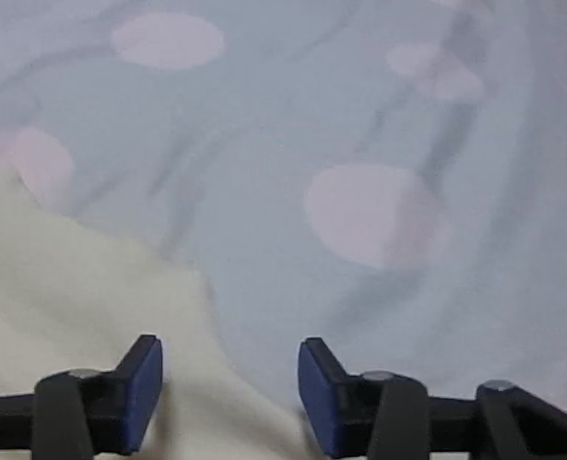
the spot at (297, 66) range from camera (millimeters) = 332
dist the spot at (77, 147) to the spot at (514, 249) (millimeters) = 223
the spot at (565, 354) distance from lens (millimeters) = 223
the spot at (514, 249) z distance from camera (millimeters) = 259
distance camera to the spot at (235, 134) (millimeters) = 281
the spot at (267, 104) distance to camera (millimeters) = 303
